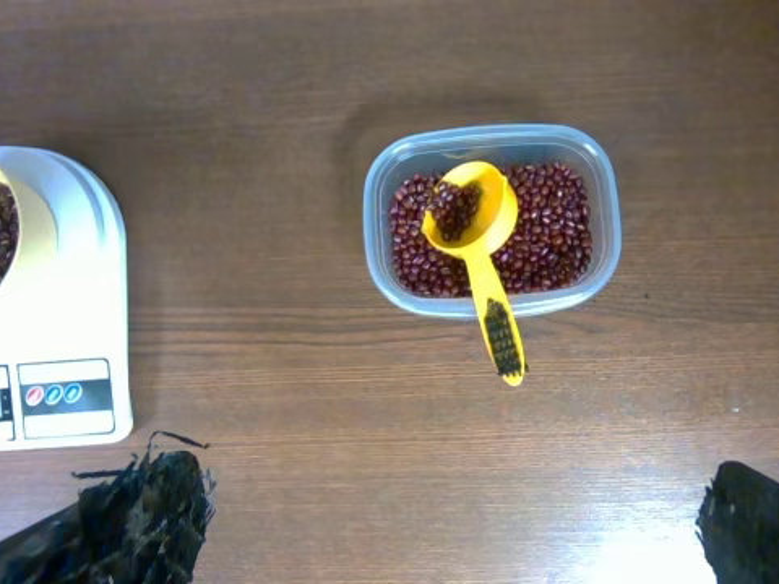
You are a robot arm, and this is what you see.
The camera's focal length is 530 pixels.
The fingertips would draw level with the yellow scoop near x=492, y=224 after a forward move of 24.8cm.
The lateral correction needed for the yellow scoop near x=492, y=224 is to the right.
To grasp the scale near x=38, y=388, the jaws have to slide left.
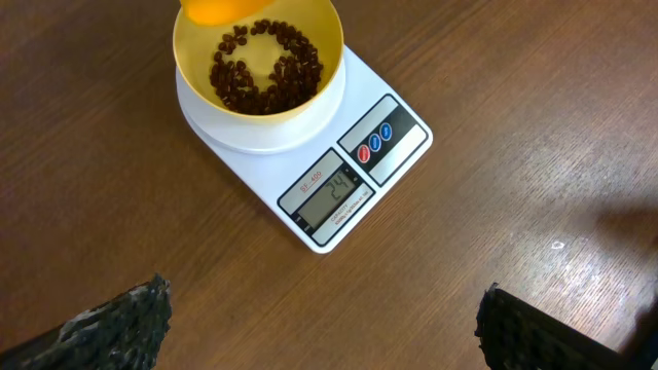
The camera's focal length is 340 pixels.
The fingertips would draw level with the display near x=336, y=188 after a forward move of 18.7cm.
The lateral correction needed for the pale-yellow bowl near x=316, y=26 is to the left.
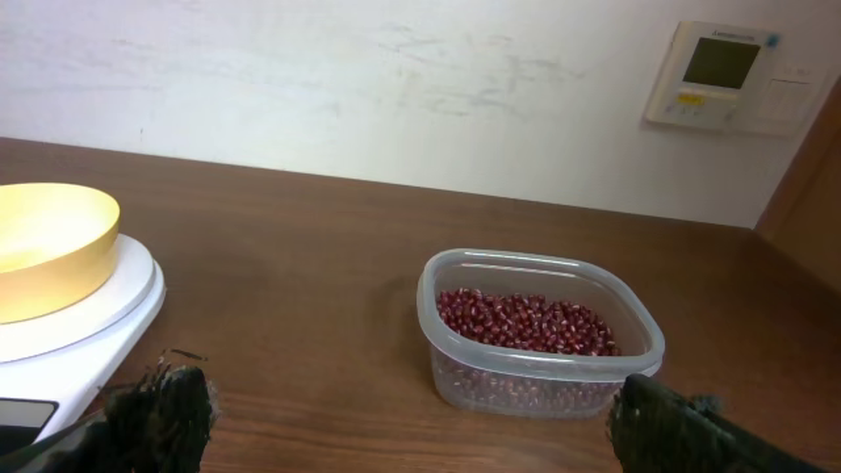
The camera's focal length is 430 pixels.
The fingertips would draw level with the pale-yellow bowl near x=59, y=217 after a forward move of 22.5cm.
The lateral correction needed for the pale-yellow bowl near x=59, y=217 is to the left.
